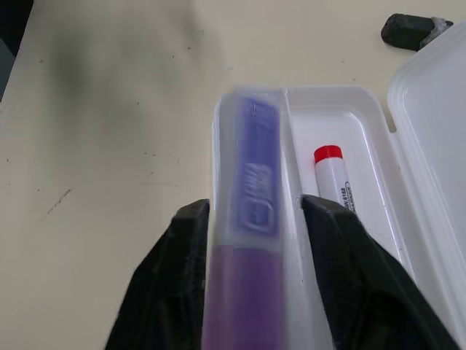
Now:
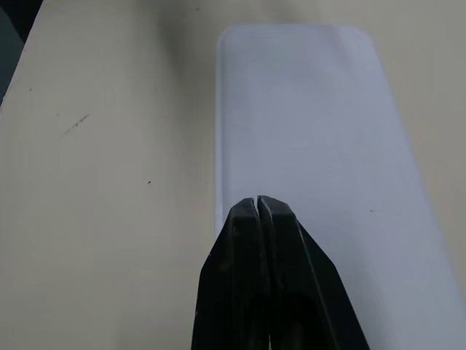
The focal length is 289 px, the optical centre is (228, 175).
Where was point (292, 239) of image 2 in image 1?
on the gripper
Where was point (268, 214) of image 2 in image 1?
on the gripper
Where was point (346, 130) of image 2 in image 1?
hidden
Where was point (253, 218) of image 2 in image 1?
on the gripper
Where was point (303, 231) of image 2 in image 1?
on the gripper
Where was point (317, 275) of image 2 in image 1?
on the gripper
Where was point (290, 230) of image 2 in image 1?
on the gripper
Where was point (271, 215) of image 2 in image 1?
on the gripper
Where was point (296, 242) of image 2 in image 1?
on the gripper
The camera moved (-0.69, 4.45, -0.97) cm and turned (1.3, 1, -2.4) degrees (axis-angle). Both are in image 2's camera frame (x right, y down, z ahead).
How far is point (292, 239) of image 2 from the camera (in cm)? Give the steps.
Match in image 1: it moves with the camera, so can't triangulate
Estimated depth ~ 6.8 cm
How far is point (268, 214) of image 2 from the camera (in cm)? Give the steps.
Match in image 1: it moves with the camera, so can't triangulate
Estimated depth ~ 7.7 cm
